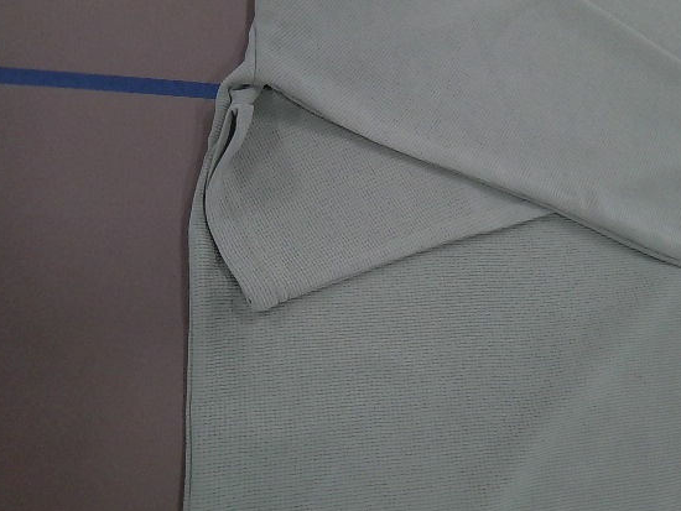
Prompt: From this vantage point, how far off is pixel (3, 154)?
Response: 12.5 in.

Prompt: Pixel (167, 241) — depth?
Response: 12.5 in.

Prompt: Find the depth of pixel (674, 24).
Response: 15.8 in.

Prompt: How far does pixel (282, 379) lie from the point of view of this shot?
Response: 12.2 in.

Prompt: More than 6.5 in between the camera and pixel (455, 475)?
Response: Yes.

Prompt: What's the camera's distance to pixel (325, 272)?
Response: 12.6 in.

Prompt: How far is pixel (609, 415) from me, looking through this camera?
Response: 13.0 in.

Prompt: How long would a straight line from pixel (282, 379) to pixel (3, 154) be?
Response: 7.6 in.

